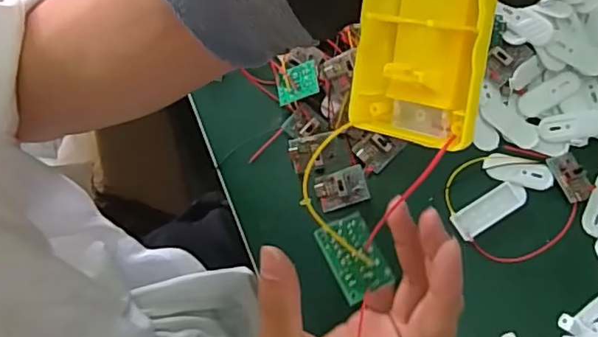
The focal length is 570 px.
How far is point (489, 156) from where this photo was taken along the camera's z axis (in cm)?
40.8

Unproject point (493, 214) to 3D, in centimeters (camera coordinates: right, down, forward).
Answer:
(13.8, 3.2, 39.7)

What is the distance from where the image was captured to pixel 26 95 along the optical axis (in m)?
0.34

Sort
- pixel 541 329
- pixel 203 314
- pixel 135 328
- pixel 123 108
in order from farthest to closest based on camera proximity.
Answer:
pixel 203 314 → pixel 135 328 → pixel 541 329 → pixel 123 108

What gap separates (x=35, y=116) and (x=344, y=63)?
20.5 centimetres

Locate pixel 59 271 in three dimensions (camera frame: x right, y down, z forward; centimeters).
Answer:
(-15.7, 6.7, 40.1)

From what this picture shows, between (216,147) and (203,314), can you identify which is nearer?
(216,147)

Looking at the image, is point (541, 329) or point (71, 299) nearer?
point (541, 329)

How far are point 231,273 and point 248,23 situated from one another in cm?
37.0

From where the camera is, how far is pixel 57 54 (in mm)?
299

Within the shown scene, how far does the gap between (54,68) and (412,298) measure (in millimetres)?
222

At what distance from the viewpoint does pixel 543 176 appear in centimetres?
39.9

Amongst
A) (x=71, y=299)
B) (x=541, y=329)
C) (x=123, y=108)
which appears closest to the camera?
(x=123, y=108)

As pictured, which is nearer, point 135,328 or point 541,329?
point 541,329

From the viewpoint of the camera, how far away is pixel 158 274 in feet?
1.72

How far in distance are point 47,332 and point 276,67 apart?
0.776 ft

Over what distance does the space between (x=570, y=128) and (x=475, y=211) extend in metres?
0.09

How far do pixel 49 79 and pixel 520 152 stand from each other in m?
0.31

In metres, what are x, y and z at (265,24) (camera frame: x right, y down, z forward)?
(-0.011, -0.050, 0.196)

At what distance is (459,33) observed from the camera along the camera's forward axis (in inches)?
6.66

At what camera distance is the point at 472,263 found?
0.39 meters

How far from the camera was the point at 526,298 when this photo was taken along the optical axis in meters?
0.38

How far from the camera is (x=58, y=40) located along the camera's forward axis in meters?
0.29
